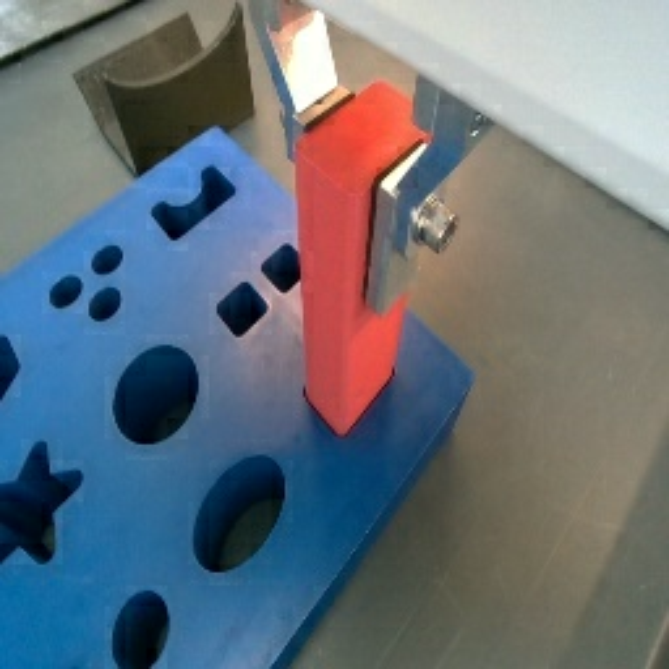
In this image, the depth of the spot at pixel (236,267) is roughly 24.3 centimetres.
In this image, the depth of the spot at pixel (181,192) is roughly 27.2 centimetres.
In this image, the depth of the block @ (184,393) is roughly 24.8 centimetres.
